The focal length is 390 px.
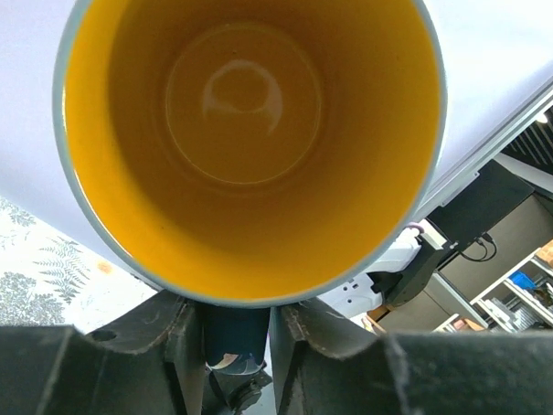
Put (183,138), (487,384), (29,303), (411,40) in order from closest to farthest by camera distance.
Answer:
(487,384)
(411,40)
(183,138)
(29,303)

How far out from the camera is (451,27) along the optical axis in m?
0.74

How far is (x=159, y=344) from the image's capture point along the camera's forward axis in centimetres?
6.6

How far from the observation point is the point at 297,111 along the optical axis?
0.489 feet

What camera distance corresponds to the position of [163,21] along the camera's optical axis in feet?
0.36

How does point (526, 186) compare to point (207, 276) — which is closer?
point (207, 276)

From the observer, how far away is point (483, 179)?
3.279 ft

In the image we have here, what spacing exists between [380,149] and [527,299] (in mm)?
4450

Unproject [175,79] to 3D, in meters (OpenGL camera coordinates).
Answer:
(-0.036, 0.046, -0.138)

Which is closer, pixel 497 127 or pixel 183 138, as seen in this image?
pixel 183 138

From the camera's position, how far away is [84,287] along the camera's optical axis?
2.005ft

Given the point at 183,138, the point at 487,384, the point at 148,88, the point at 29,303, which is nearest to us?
the point at 487,384

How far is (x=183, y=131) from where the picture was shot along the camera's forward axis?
0.15m

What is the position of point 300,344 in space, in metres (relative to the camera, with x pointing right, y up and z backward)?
(0.004, -0.024, -0.070)

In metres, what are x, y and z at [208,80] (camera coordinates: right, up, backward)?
(-0.025, 0.047, -0.144)

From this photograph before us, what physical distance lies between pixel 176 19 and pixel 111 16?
31mm

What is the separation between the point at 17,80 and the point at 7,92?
0.090 feet

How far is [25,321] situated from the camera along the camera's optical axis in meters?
0.48

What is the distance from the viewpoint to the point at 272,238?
0.398 ft

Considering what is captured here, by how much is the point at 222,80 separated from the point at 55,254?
0.60 meters

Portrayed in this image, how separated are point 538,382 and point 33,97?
2.488 ft

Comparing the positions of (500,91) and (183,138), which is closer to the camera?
(183,138)

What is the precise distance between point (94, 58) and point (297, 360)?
7.9 cm
